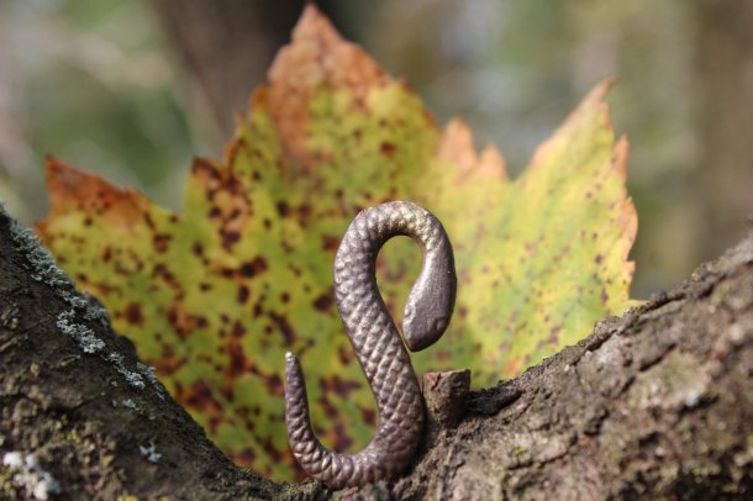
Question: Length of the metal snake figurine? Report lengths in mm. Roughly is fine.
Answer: approximately 41 millimetres

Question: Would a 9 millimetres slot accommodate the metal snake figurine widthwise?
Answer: no

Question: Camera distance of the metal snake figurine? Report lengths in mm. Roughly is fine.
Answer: approximately 162 millimetres

